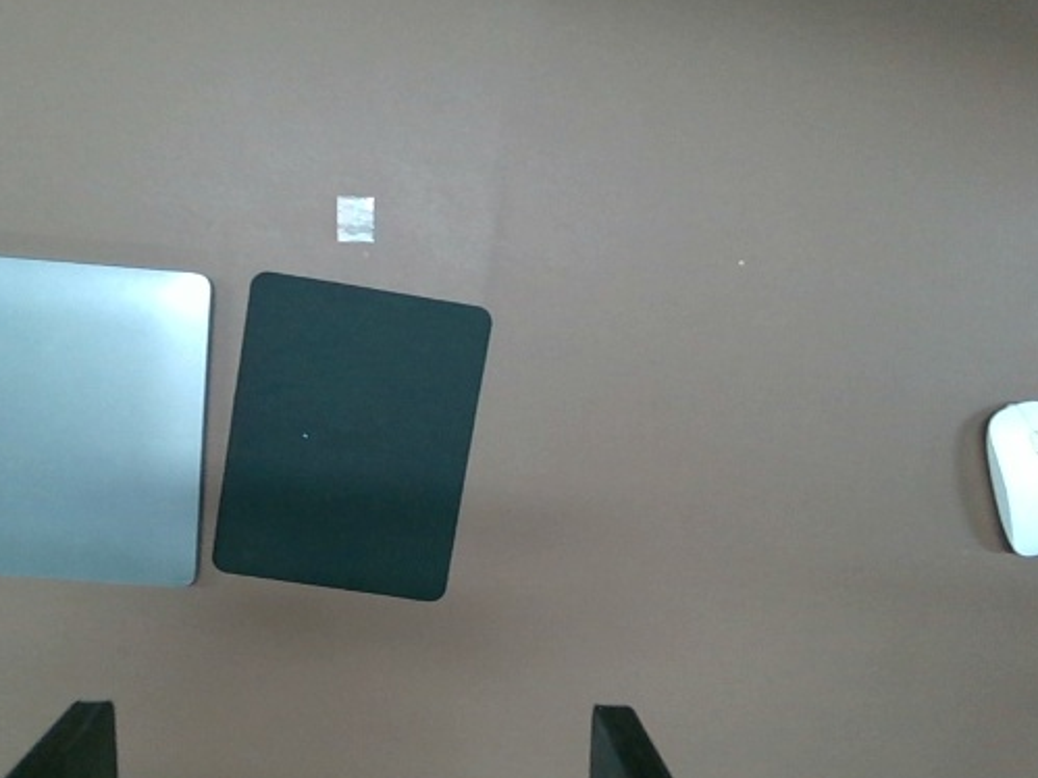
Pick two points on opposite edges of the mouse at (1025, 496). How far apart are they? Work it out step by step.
Actual size ~ 10.9 cm
Opposite edges: (1025, 402), (1025, 554)
Apparent size = 554 - 402 = 152 px
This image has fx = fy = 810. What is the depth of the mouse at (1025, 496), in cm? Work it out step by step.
Distance = focal length * actual size / apparent size = 810 * 10.9 / 152 = 58.1 cm
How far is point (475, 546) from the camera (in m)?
0.566
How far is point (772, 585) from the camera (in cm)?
58.2
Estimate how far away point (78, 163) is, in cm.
52.0
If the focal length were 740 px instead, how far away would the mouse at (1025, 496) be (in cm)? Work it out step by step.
Distance = focal length * actual size / apparent size = 740 * 10.9 / 152 = 53.1 cm
